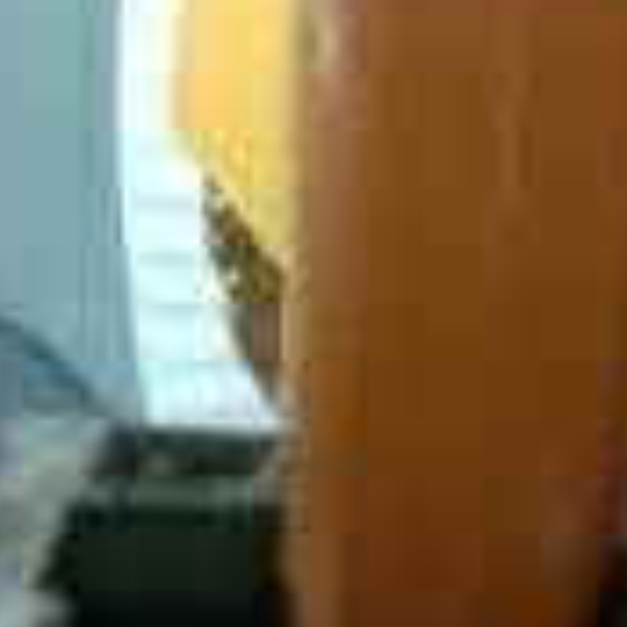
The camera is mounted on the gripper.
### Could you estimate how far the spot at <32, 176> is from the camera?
about 9.8 inches

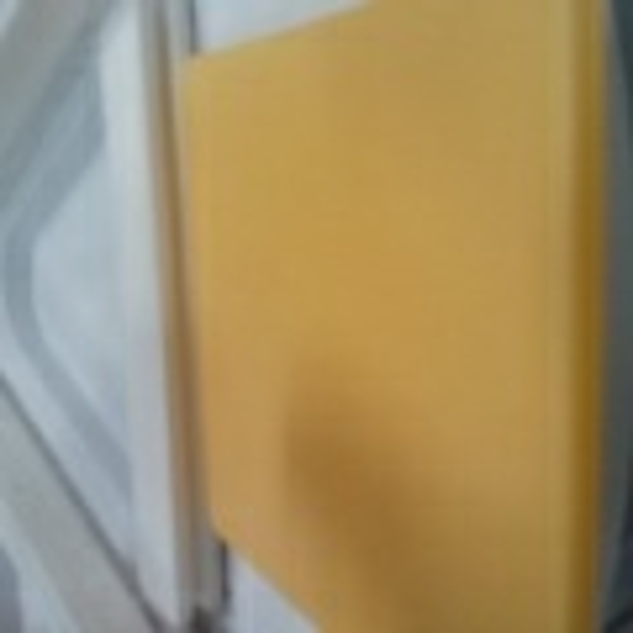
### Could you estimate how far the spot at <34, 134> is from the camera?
about 5.0 inches

